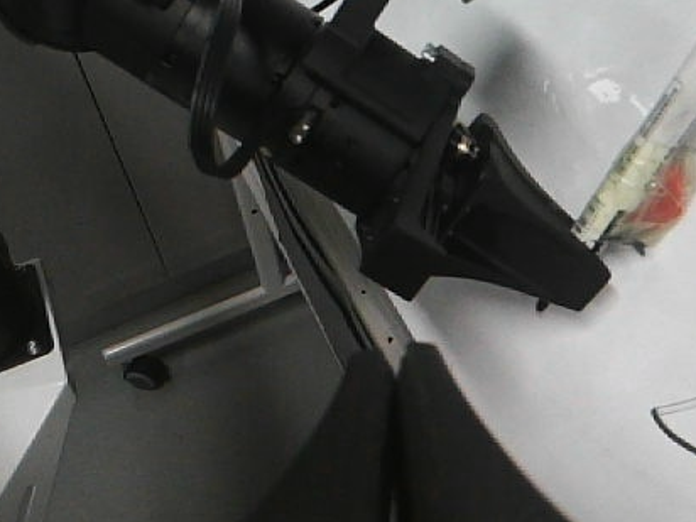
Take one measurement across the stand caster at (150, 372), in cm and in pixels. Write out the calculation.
Actual span ~ 7.3 cm
Opposite edges: (124, 372), (169, 372)
Span in pixels = 169 - 124 = 45 px
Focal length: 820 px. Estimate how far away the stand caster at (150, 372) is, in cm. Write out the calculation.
Depth = focal length * actual span / span in pixels = 820 * 7.3 / 45 = 133.0 cm
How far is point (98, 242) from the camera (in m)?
1.31
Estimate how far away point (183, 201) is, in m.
1.33
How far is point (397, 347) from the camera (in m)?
0.40
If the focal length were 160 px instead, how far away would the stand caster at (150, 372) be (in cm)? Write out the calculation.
Depth = focal length * actual span / span in pixels = 160 * 7.3 / 45 = 26.0 cm
